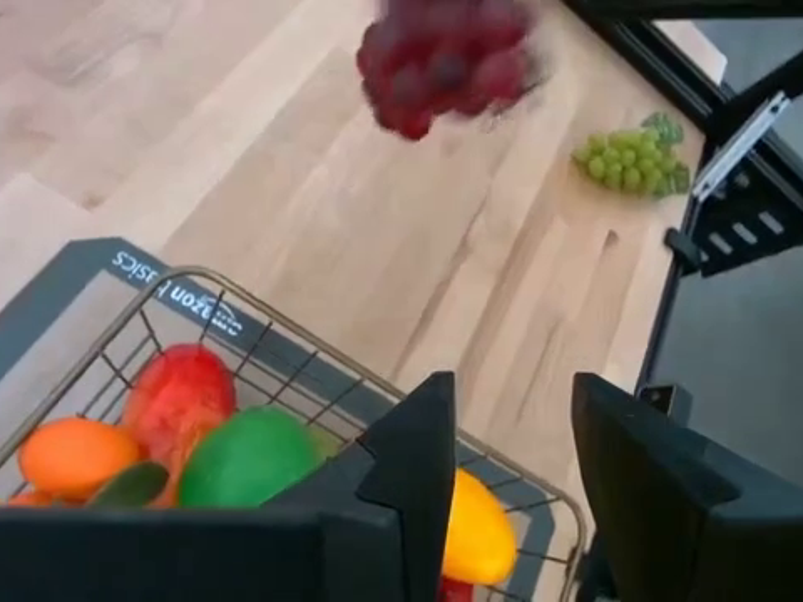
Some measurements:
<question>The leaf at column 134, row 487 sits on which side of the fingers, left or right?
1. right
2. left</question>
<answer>2</answer>
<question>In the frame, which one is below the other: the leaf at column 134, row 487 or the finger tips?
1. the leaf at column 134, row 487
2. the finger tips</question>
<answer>1</answer>
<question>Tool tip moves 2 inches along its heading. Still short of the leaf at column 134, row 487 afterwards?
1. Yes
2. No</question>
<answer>1</answer>
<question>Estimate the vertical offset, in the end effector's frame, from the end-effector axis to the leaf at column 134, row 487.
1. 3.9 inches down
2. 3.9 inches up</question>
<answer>1</answer>
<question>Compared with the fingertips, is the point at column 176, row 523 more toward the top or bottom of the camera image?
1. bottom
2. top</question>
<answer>1</answer>
